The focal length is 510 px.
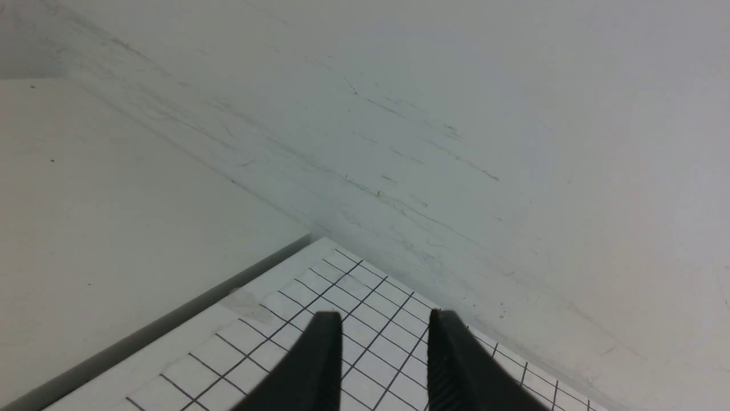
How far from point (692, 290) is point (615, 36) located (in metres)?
0.304

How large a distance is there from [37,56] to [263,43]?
0.510m

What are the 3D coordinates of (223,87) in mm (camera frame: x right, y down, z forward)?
(-220, -189, 778)

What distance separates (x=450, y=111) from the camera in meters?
0.633

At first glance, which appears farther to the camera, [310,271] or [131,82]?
[131,82]

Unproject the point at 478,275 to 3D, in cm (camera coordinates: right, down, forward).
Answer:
(15.2, 8.8, 71.4)

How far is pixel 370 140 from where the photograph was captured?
2.297 ft

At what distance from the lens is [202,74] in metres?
0.788

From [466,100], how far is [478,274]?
0.242 metres

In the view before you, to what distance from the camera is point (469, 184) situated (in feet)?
2.167

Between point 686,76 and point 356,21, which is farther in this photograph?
point 356,21

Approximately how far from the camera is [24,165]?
27.34 inches

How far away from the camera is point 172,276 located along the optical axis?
614 millimetres

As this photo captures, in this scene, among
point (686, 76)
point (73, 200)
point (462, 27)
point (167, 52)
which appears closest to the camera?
point (686, 76)

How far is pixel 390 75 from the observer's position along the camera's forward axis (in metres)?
0.648

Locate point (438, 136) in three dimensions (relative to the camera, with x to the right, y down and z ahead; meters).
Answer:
(0.089, -0.096, 0.654)

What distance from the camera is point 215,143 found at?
0.831 meters

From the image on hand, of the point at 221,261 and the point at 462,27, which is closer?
the point at 462,27

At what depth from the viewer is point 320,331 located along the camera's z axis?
103 mm

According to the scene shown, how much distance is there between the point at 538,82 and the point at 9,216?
2.044 feet

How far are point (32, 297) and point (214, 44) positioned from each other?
1.381 feet

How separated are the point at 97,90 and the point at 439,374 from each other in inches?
38.48

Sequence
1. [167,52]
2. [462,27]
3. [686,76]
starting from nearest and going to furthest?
[686,76]
[462,27]
[167,52]
